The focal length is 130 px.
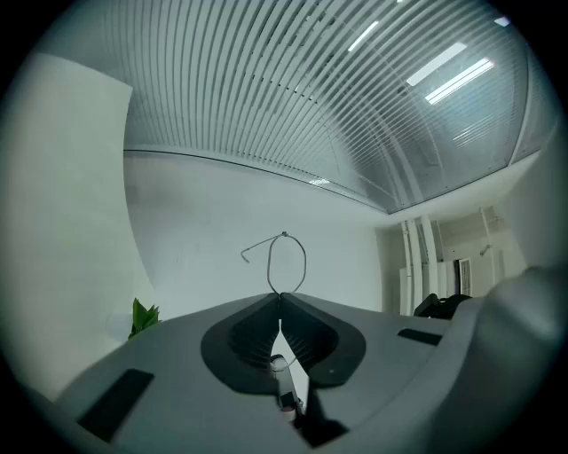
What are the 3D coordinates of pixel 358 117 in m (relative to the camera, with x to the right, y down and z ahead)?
(0.226, -0.336, 0.313)

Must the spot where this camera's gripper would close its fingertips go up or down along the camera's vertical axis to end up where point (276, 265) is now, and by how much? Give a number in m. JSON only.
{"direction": "down", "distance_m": 0.164}

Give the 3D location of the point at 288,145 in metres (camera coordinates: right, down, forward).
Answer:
(0.016, -0.298, 0.450)

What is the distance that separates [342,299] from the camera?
2.984 ft

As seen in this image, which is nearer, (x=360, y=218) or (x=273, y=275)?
(x=273, y=275)

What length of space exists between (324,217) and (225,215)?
66.9 centimetres

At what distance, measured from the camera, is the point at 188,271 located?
52.2 centimetres

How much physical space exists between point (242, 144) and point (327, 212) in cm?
72.0

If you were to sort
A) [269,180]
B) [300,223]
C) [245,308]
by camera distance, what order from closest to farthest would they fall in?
1. [245,308]
2. [269,180]
3. [300,223]

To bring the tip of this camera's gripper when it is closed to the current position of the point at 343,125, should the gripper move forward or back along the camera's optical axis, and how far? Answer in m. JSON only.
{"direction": "forward", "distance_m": 0.241}

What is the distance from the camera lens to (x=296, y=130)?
0.384 meters

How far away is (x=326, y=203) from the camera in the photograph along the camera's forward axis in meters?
0.835

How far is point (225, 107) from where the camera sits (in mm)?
287

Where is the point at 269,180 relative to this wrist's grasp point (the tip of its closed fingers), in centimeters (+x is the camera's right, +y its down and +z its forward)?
(-7.9, -27.2, 50.1)

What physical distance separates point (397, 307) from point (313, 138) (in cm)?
198.0

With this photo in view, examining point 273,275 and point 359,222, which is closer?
point 273,275

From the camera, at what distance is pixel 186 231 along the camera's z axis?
0.551 meters

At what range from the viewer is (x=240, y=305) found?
0.261ft

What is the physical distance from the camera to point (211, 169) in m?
0.508

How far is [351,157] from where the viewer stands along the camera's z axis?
49.1 cm

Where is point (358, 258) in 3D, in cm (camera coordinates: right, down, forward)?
(65.0, 28.3, 108.1)

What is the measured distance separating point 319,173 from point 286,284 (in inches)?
24.34

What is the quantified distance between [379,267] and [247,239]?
55.17 inches

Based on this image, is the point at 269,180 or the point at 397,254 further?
the point at 397,254

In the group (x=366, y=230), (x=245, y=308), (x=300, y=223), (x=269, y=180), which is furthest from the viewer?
(x=366, y=230)

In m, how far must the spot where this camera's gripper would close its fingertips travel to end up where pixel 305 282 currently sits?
0.753

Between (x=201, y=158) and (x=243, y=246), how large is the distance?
17.76 inches
